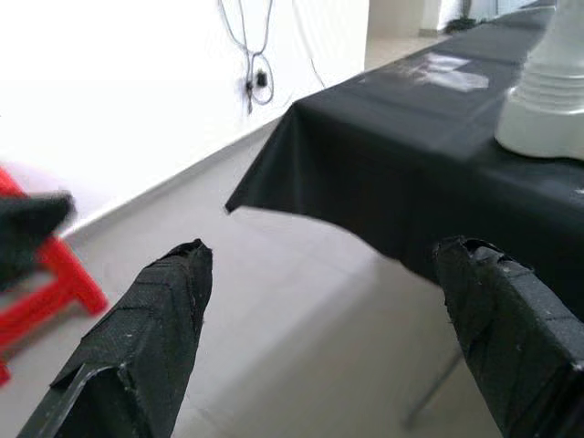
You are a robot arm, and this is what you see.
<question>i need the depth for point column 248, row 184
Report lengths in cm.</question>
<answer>39.9 centimeters</answer>
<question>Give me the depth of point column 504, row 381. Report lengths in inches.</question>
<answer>2.9 inches</answer>
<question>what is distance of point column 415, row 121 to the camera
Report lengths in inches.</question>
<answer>13.1 inches</answer>
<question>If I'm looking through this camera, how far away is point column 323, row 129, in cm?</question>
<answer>36.1 centimeters</answer>
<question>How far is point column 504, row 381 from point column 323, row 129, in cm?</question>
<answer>31.2 centimeters</answer>
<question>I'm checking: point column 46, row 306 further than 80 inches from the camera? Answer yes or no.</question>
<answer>No</answer>
